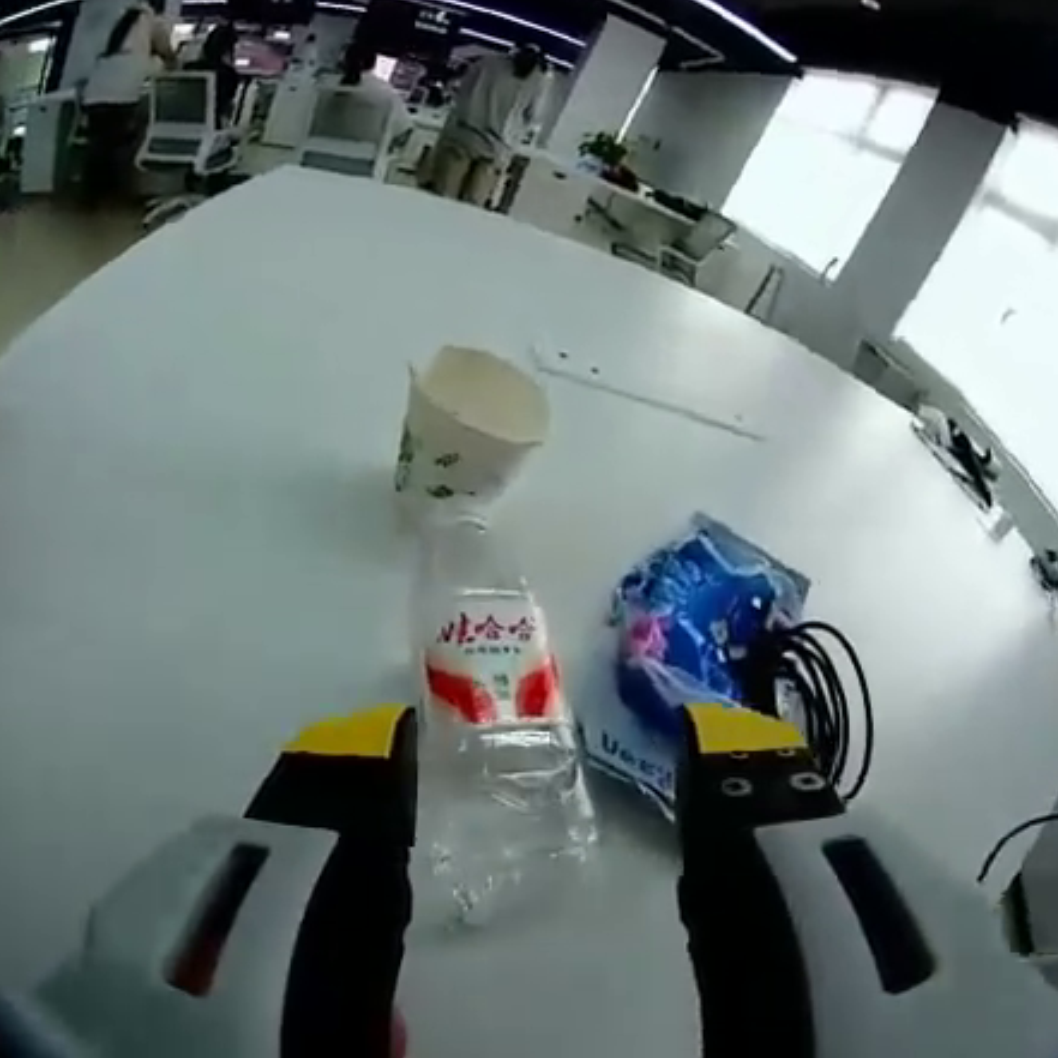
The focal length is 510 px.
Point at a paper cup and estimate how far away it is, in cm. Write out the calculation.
Pixel: (459, 461)
Edge pixels: (404, 425), (535, 446)
Size in the image = √((535 − 404)² + (446 − 425)²) = 133 px
Real size ≈ 6.1 cm
Depth = focal length × real size / size in the image = 510 × 6.1 / 133 = 23.4 cm
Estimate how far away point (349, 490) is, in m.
0.261
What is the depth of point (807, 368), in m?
0.982
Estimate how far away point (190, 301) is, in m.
0.324
